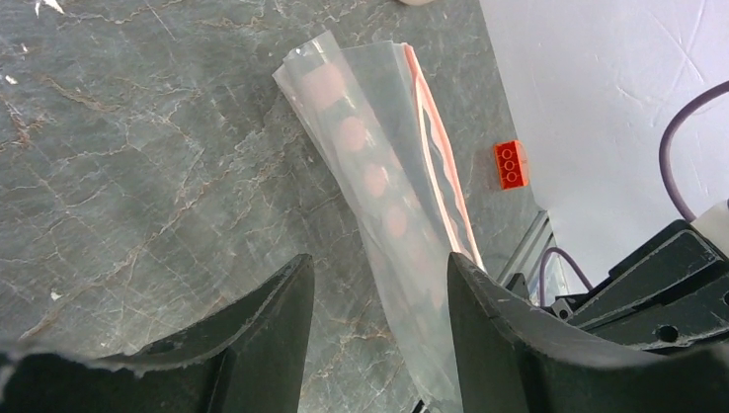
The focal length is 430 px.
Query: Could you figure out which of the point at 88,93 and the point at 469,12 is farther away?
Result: The point at 469,12 is deeper.
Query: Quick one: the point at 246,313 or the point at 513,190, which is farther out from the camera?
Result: The farther one is the point at 513,190.
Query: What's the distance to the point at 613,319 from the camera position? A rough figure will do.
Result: The depth is 203 mm.
